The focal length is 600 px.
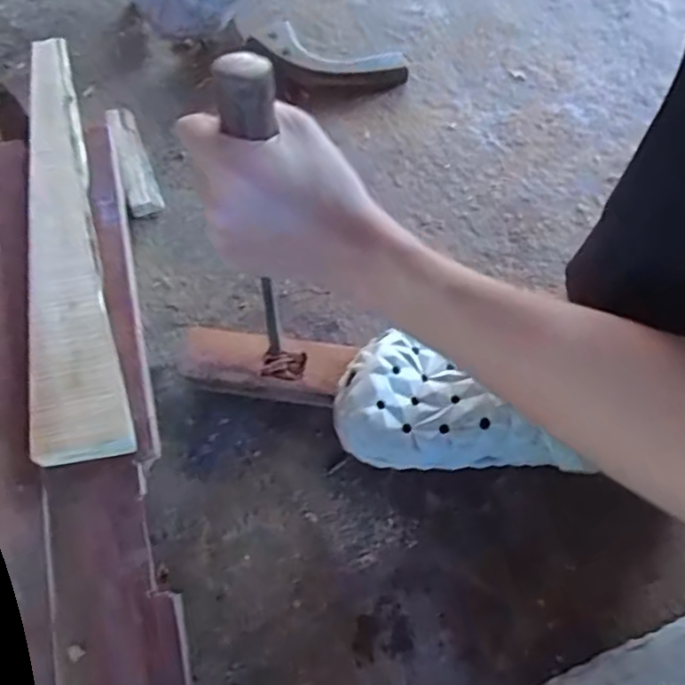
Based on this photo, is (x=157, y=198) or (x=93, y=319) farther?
(x=157, y=198)

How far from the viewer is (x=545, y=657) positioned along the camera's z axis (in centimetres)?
44.0

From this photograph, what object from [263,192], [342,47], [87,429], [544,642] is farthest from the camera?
[342,47]

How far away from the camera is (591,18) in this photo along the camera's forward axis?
0.693m

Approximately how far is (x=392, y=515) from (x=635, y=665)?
190 millimetres

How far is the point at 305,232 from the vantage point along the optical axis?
332 millimetres

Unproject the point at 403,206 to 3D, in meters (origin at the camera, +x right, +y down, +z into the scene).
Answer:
(0.060, -0.134, 0.589)

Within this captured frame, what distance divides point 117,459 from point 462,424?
236 mm

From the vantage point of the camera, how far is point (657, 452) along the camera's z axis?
258 millimetres

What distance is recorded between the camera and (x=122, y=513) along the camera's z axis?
38.4 centimetres

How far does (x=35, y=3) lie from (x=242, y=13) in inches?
9.29

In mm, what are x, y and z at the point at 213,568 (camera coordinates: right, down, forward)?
(-99, 173, 460)

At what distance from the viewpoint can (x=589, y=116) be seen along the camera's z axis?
0.641 metres

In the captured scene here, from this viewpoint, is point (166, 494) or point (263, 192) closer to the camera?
point (263, 192)

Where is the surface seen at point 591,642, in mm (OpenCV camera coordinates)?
(185, 223, 444)

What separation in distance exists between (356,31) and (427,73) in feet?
0.335

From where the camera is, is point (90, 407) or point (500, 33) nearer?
point (90, 407)

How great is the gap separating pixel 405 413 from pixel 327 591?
0.504 ft

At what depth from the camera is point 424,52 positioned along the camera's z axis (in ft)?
2.178

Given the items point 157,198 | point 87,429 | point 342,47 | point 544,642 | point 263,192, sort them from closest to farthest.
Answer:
1. point 263,192
2. point 87,429
3. point 544,642
4. point 157,198
5. point 342,47

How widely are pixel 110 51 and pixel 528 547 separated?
0.647m

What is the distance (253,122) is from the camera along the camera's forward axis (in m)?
0.317

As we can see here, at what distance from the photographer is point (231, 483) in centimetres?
48.2
